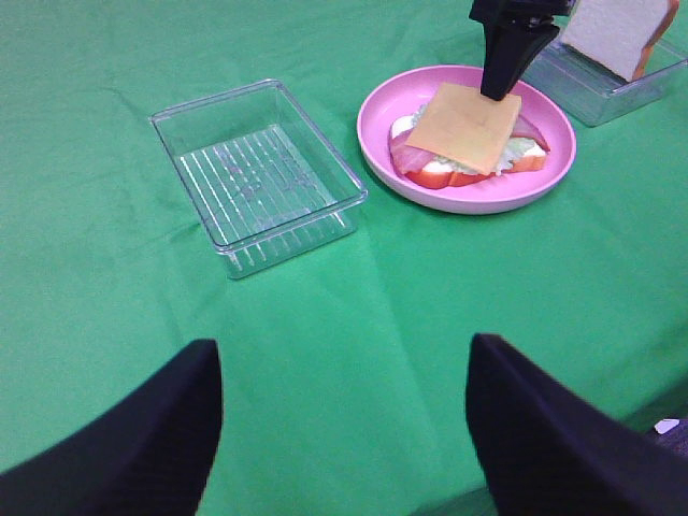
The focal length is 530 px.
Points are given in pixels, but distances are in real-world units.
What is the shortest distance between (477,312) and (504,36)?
24.0 cm

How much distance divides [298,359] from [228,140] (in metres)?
0.264

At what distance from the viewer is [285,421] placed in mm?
363

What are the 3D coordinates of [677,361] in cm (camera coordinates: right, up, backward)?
(25.0, -9.5, -39.8)

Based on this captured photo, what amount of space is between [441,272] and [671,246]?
0.207 m

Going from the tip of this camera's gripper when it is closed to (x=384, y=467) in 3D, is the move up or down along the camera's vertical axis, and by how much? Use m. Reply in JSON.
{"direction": "down", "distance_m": 0.119}

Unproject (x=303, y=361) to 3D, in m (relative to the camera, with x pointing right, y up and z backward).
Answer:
(-0.028, -0.094, -0.392)

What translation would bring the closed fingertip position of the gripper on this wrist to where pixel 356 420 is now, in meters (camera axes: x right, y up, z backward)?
(0.010, -0.096, -0.243)

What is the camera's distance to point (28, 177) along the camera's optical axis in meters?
0.516

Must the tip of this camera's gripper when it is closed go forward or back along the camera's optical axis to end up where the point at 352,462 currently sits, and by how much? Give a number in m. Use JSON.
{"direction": "forward", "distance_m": 0.226}

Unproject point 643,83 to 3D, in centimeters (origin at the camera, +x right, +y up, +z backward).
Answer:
(31.2, 15.7, -55.5)

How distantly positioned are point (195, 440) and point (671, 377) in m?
0.402

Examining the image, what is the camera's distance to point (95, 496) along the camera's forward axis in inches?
2.47

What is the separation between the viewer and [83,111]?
586mm

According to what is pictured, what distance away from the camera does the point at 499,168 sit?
50.1cm

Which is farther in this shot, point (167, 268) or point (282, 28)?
point (282, 28)

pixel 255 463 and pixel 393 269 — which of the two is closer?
pixel 255 463

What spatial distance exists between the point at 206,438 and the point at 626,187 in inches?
20.21

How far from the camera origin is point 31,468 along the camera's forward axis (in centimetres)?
7.0

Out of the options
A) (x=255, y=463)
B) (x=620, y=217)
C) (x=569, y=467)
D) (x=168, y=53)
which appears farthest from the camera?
(x=168, y=53)

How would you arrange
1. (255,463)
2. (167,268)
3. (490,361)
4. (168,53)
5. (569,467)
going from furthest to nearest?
1. (168,53)
2. (167,268)
3. (255,463)
4. (490,361)
5. (569,467)

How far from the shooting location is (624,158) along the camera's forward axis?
1.776ft

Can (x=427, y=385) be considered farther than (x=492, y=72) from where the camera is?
No

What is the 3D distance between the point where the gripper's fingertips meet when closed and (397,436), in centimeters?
26.1

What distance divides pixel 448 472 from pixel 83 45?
0.646 metres

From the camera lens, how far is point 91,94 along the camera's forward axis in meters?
0.607

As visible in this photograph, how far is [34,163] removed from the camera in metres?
0.529
